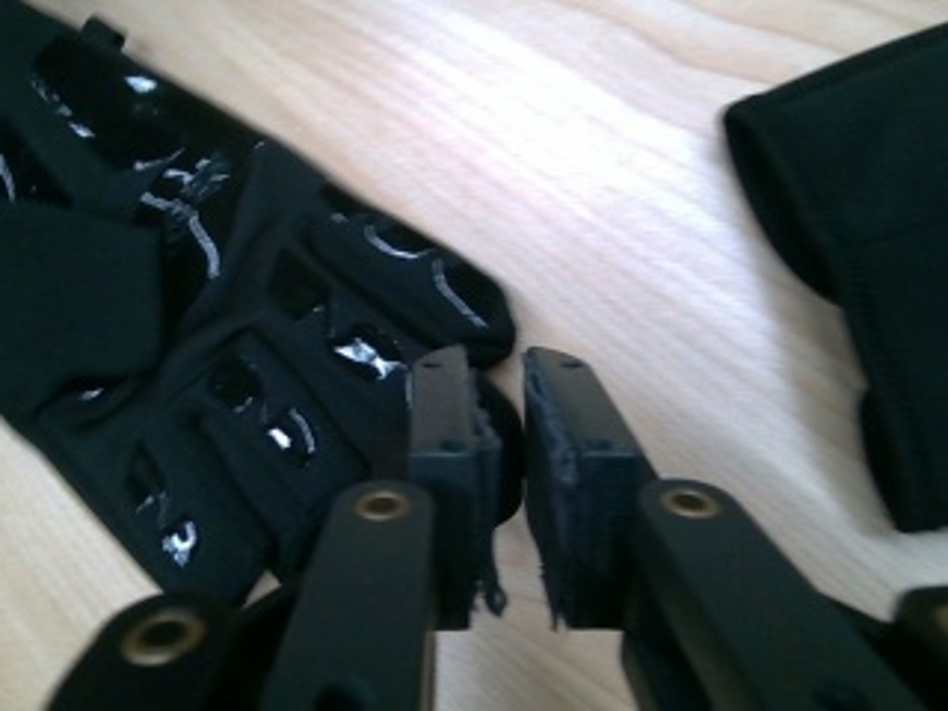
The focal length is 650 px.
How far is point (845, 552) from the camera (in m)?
0.122
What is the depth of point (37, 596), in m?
0.153
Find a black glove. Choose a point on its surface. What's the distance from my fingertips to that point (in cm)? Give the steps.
Where the fingertips would meet: pixel (491, 392), depth ≈ 11.2 cm
Black glove: pixel (185, 312), depth ≈ 14.8 cm
Ahead = object depth - fingertip depth = 14.8 - 11.2 = 3.6 cm
Right of the fingertips ≈ -6.8 cm
Down from the fingertips ≈ -1.6 cm
Total distance = sqrt(ahead^2 + right^2 + down^2) = sqrt(3.6^2 + (-6.8)^2 + (-1.6)^2) = 7.9 cm
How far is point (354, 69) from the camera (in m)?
0.175
